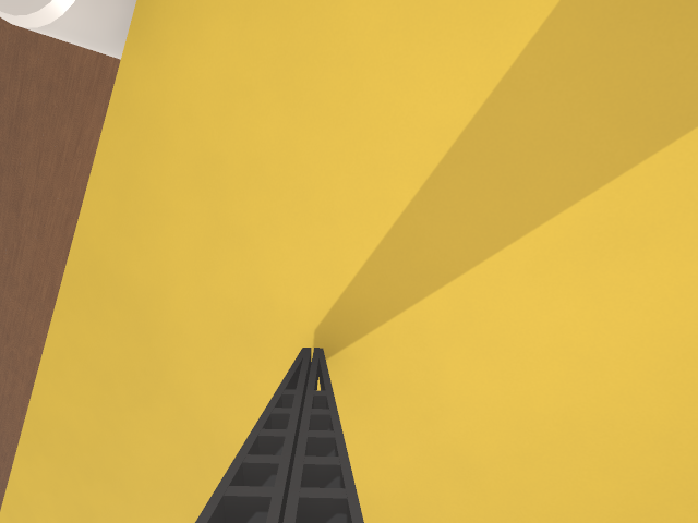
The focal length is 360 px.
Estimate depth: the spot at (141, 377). ~180 millimeters
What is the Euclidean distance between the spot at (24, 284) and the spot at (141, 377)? ~1814 millimeters
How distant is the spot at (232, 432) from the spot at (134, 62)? ~160 millimeters
